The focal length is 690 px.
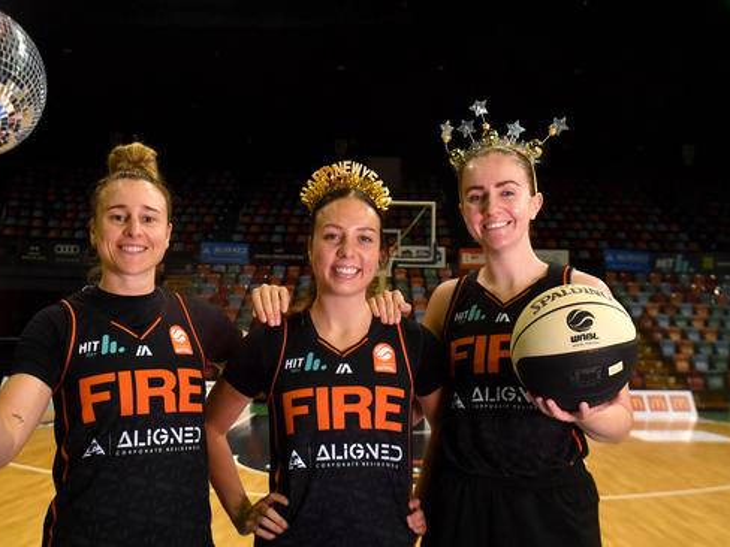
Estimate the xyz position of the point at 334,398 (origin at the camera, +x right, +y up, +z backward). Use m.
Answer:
(-0.08, -0.31, -1.74)

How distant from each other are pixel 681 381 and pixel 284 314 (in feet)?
32.6

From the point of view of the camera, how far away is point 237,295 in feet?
38.1

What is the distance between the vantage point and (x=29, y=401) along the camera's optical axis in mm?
1553

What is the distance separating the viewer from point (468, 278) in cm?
208

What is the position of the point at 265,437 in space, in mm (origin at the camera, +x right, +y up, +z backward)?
(-983, -1617, -6761)

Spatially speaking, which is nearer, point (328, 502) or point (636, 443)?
point (328, 502)

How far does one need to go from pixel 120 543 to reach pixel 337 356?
68 centimetres

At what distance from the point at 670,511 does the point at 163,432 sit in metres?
3.86

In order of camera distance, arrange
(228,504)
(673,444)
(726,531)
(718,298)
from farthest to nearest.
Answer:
(718,298), (673,444), (726,531), (228,504)

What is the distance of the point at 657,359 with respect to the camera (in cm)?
1094

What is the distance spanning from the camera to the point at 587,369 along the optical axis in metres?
1.56

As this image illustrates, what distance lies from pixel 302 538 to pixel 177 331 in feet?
1.99

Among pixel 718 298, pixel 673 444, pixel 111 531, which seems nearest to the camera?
pixel 111 531

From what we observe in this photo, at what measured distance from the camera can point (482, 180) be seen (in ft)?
6.24

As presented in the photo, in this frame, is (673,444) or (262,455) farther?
(673,444)

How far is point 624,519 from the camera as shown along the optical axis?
423 centimetres

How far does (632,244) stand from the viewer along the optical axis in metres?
15.0

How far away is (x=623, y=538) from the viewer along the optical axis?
380 cm

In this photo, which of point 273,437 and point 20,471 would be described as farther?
point 20,471

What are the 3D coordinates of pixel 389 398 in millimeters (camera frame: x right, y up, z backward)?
(62, -318, -1768)

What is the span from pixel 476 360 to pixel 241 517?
74 cm

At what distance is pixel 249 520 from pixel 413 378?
0.56 meters
